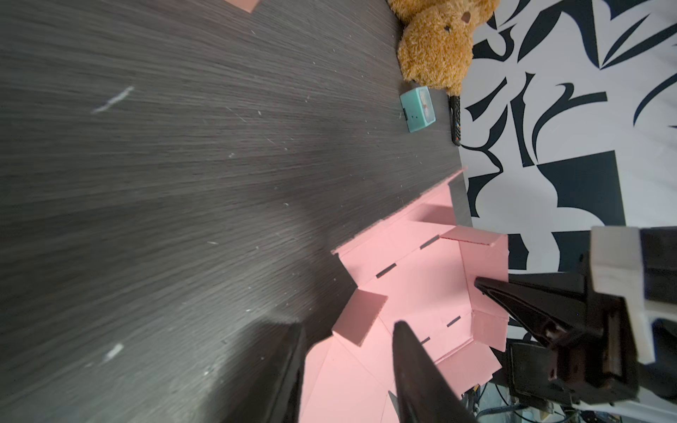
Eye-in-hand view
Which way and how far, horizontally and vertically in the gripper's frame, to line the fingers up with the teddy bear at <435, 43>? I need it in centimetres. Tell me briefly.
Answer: Move the gripper 14.6 centimeters right and 13.0 centimeters up.
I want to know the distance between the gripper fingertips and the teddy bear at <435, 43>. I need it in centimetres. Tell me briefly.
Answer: Roughly 42.8 centimeters.
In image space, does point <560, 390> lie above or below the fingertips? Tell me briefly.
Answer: Point <560, 390> appears below the fingertips in the camera image.
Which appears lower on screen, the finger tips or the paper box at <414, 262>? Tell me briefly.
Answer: In the frame, the finger tips appear lower than the paper box at <414, 262>.
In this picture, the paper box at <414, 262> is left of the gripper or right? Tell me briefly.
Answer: Hmm, right.
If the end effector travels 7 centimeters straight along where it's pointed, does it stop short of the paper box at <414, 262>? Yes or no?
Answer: Yes
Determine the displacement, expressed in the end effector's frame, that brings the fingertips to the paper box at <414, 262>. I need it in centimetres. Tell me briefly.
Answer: It's 6.3 centimeters right, 5.4 centimeters down and 10.7 centimeters forward.
